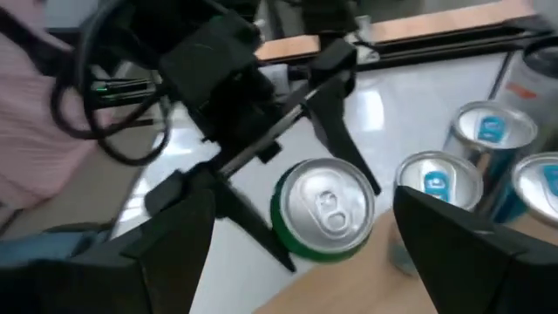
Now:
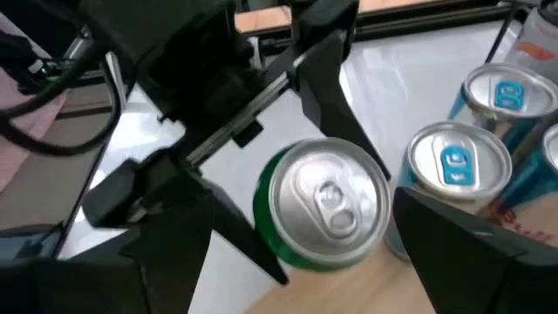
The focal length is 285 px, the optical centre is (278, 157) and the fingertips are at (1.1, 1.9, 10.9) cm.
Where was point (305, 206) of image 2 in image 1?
[308, 209]
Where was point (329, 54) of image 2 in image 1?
[332, 91]
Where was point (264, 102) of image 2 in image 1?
[282, 127]
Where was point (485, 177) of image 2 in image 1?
[459, 199]
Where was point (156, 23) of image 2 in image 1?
[204, 79]
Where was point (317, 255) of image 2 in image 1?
[318, 247]
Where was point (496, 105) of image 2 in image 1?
[479, 138]
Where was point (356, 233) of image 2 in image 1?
[348, 230]
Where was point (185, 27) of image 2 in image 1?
[225, 78]
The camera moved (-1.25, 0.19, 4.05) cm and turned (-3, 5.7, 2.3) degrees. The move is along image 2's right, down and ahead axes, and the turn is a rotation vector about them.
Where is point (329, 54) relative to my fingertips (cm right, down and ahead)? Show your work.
Match in image 1: (332, 91)
Lens distortion: small
With the camera's turn undone = (332, 91) rotated by (3, -5.7, -2.3) degrees = (301, 74)
Shift in x = 301 − 329 = -28 px
Pixels from centre = 301 − 278 = 23 px
Depth = (focal length × move right − pixels from centre × move ahead) / shift = (285 × (-1.25) − 23 × 4.05) / (-28) = (-356.25 − 93.15) / (-28) = -449.4 / (-28) = 16.1 cm
Right of the camera = (x − centre x) × depth / focal length = (329 − 278) × 16.1 / 285 = 2.9 cm
Down from the camera = (y − centre y) × depth / focal length = (54 − 157) × 16.1 / 285 = -5.8 cm
Offset = (right, down, depth) − fingertips = (2.9, -5.8, 16.1) − (1.1, 1.9, 10.9) = (1.8, -7.7, 5.2) cm
Between the fingers? no
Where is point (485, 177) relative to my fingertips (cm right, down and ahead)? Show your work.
Match in image 1: (459, 199)
Lens distortion: small
With the camera's turn undone = (459, 199) rotated by (3, -5.7, -2.3) degrees = (422, 176)
Shift in x = 422 − 485 = -63 px
Pixels from centre = 422 − 278 = 144 px
Depth = (focal length × move right − pixels from centre × move ahead) / shift = (285 × (-1.25) − 144 × 4.05) / (-63) = (-356.25 − 583.2) / (-63) = -939.45 / (-63) = 14.9 cm
Right of the camera ≈ 11.0 cm
Down from the camera ≈ 1.1 cm
Offset = (right, down, depth) − fingertips = (11.0, 1.1, 14.9) − (1.1, 1.9, 10.9) = (9.9, -0.8, 4.0) cm
Between the fingers? no
